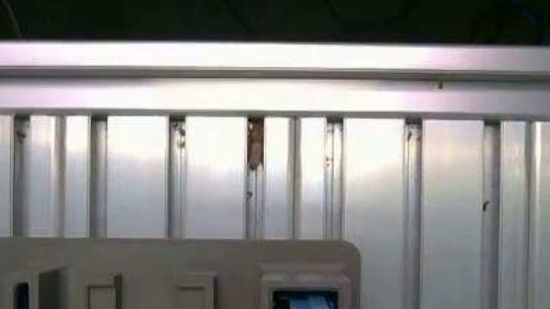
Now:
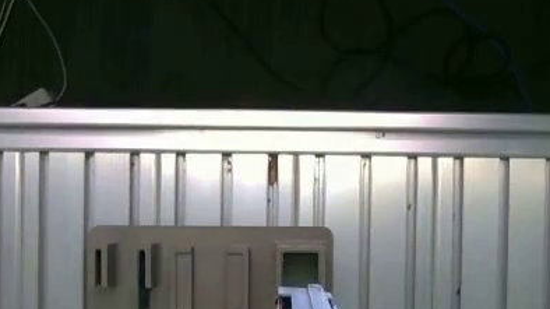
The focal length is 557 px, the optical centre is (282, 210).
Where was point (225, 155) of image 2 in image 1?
[175, 120]
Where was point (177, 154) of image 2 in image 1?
[94, 117]
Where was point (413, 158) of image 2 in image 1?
[494, 124]
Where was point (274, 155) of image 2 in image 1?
[258, 119]
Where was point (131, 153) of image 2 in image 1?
[16, 115]
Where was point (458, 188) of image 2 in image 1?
out of view
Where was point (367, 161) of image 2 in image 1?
[415, 129]
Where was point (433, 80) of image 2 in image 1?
hidden
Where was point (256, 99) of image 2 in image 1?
hidden
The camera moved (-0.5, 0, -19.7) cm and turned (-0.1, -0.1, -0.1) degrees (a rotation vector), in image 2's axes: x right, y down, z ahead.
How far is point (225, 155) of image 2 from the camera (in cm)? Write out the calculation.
In image 1: (175, 120)
Lens distortion: small
Corrected for the turn = (175, 120) rotated by (0.1, 0.1, 0.1) degrees = (176, 119)
Parallax in x = 176 - 225 = -49 px
Pixels from centre = 176 - 282 = -106 px
Depth = (focal length · move right - pixels from centre · move ahead) / parallax = (557 · (-0.5) - (-106) · (-19.7)) / (-49) = (-278.5 - 2088.2) / (-49) = -2366.7 / (-49) = 48.3 cm
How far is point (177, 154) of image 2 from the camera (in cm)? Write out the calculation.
In image 1: (94, 117)
Lens distortion: small
Corrected for the turn = (94, 117) rotated by (0.1, 0.1, 0.1) degrees = (95, 116)
Parallax in x = 95 - 177 = -82 px
Pixels from centre = 95 - 282 = -187 px
Depth = (focal length · move right - pixels from centre · move ahead) / parallax = (557 · (-0.5) - (-187) · (-19.7)) / (-82) = (-278.5 - 3683.9) / (-82) = -3962.4 / (-82) = 48.3 cm
